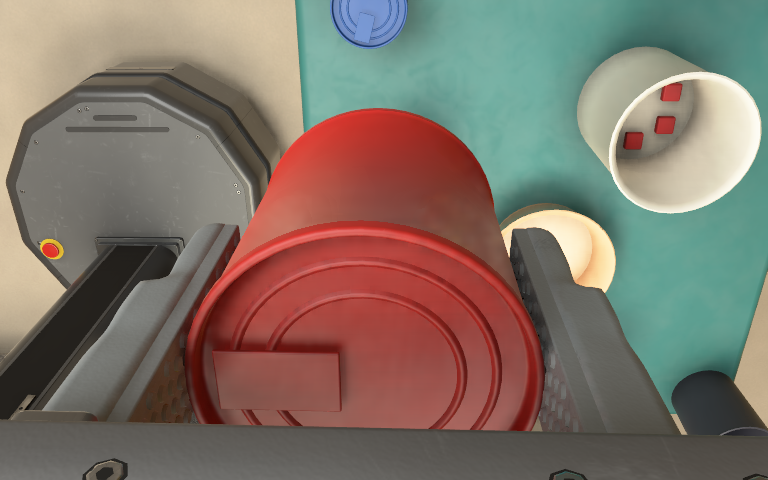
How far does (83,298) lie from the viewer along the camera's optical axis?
3.619 ft

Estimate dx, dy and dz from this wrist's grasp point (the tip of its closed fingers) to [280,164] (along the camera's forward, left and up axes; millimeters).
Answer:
(15, 27, 26)

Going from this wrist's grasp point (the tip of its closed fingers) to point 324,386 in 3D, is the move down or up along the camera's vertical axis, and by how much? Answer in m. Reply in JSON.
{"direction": "down", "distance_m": 0.023}

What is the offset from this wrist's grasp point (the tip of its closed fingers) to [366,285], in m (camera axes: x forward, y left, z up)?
(-0.050, 0.001, -0.003)

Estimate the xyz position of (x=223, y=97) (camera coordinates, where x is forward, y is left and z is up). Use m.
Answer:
(1.306, 0.329, 0.292)

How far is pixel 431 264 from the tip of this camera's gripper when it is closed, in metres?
0.053

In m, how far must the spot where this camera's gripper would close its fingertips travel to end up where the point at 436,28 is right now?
0.518

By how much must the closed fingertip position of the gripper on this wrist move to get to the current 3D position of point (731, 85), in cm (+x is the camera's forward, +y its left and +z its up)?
(35.7, -28.7, 13.2)

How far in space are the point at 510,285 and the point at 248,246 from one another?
4.9 centimetres

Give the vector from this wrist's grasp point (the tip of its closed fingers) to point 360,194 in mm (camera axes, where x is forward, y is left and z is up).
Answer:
(-44, 2, 14)

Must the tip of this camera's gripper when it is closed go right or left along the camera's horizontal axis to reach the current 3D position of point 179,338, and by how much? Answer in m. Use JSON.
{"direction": "left", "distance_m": 0.036}

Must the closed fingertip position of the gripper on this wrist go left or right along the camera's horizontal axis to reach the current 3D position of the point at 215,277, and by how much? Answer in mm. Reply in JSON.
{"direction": "left", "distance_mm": 35}

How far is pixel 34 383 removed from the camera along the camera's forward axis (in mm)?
900

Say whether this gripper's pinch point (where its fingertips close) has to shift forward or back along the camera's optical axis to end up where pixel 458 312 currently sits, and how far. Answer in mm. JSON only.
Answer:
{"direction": "back", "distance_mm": 48}

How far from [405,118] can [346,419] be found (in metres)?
0.082

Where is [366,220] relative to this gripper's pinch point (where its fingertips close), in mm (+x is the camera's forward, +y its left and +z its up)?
(-55, 1, 9)

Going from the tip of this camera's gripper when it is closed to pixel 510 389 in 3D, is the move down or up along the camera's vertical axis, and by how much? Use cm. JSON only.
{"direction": "down", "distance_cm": 2.4}

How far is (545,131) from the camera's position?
2.217 feet

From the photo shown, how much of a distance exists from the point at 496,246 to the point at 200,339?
60 mm

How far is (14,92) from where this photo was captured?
4.705 ft
